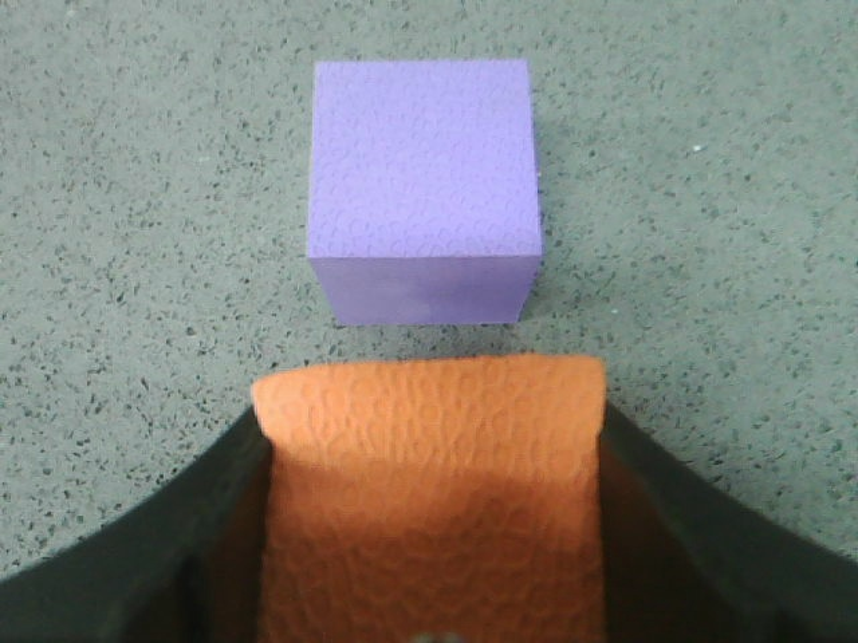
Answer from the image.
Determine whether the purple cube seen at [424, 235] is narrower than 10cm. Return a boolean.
true
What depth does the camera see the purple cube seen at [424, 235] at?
0.168m
